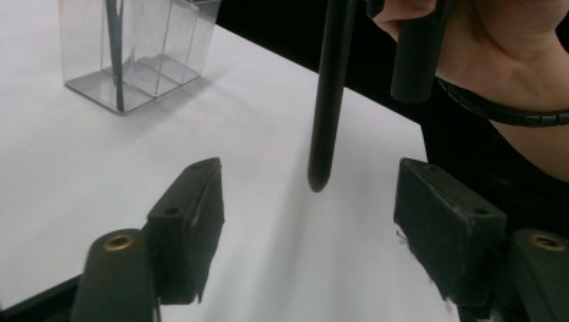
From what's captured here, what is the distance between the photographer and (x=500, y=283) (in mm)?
64

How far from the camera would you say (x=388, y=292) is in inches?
8.56

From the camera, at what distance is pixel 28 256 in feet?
0.48

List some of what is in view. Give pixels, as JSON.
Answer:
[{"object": "clear plastic holder", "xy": [140, 52]}]

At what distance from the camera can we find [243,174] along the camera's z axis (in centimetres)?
25.0

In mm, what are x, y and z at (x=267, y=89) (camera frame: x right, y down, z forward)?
(-20, -87, 383)

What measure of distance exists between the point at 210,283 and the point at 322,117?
4.96 inches

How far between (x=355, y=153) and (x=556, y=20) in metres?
0.20

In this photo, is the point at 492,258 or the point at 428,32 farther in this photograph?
the point at 428,32

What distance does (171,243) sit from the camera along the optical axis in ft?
0.21

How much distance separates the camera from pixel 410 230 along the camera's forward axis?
3.62 inches

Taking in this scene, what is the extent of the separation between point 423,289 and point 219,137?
0.668 ft

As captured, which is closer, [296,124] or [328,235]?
[328,235]

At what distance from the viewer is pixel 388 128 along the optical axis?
0.43m

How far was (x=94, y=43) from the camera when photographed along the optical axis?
0.22 metres

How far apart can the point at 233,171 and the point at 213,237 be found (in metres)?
0.16

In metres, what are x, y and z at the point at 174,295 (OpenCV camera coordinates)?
(-0.024, 0.030, 0.068)
